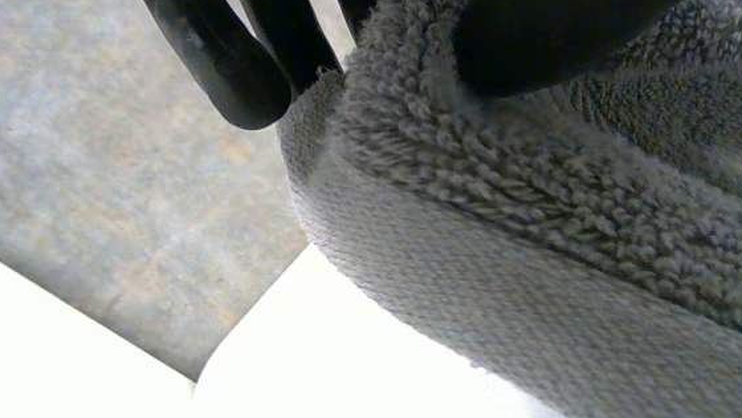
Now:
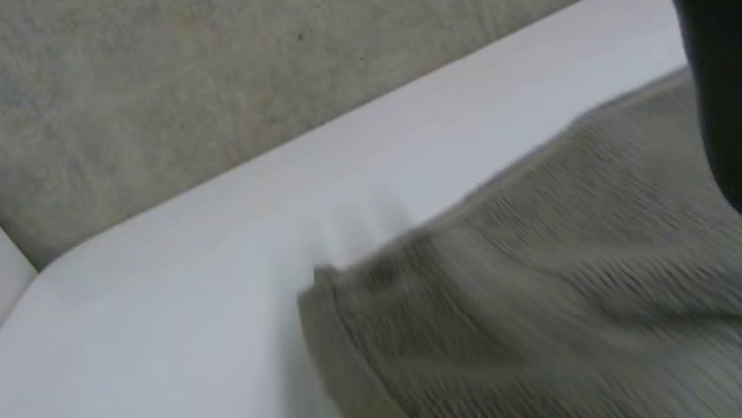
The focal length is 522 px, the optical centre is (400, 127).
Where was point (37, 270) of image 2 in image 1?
[194, 381]
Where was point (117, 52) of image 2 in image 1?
[188, 187]
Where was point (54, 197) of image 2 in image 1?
[184, 318]
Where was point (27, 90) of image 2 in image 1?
[134, 244]
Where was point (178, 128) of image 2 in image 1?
[256, 227]
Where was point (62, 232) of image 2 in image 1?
[200, 344]
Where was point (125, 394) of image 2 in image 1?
out of view
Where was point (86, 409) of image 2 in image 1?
out of view
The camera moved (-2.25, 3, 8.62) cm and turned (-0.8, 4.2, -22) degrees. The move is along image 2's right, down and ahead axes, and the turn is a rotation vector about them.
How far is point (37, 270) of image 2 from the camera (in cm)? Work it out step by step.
Same point in image 1: (194, 381)
Lens distortion: small
With the camera's turn undone = (194, 381) rotated by (0.8, -4.2, 22) degrees = (68, 276)
Disparity in x = 68 − 37 = 31 px
Pixels from centre = 68 − 400 = -332 px
Depth = (focal length × move right − pixels from centre × move ahead) / disparity = (522 × (-2.25) − (-332) × 8.62) / 31 = (-1174.5 − (-2861.84)) / 31 = 1687.34 / 31 = 54.4 cm
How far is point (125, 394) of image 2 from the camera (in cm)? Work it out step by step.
Same point in image 1: out of view, so can't triangulate
Depth by eye ≈ 29.7 cm
